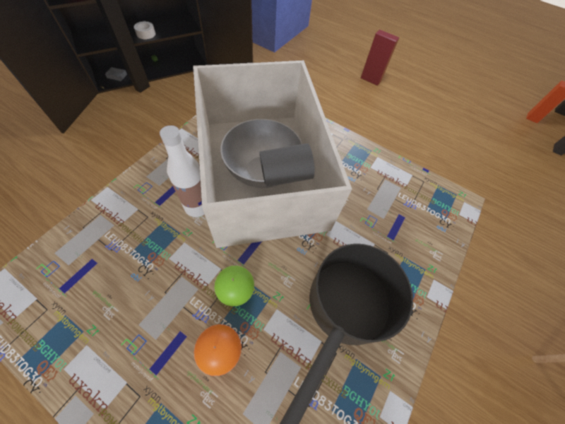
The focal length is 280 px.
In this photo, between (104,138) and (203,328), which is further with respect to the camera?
(104,138)

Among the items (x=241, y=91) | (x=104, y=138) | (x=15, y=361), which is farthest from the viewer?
(x=104, y=138)

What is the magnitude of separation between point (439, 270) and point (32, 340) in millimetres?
804

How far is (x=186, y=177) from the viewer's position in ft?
1.698

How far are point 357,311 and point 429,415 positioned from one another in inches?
38.05

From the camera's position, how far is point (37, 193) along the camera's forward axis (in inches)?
59.62

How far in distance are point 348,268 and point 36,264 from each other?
2.088 feet

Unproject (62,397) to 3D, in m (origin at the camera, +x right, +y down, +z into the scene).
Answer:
(-0.361, 0.304, 0.459)

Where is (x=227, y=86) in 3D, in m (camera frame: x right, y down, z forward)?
(-0.135, -0.310, 0.691)

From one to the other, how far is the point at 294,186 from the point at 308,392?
1.438 feet

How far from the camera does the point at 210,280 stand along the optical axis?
1.867 feet

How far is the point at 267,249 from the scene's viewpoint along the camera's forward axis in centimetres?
61.1

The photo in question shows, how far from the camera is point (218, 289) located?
506mm

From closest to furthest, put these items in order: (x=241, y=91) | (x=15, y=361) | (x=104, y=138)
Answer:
(x=15, y=361)
(x=241, y=91)
(x=104, y=138)

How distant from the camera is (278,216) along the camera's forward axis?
535 millimetres

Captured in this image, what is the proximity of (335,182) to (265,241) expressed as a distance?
0.200 metres

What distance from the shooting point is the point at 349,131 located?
2.653 feet

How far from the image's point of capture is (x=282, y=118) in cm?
81.3

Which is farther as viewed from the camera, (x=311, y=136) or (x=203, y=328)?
(x=311, y=136)

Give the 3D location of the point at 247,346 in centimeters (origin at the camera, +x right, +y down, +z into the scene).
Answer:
(-6.4, 24.7, 51.4)

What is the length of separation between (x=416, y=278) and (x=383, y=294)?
0.294 ft

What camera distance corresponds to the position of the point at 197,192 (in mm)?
567

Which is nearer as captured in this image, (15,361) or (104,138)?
(15,361)
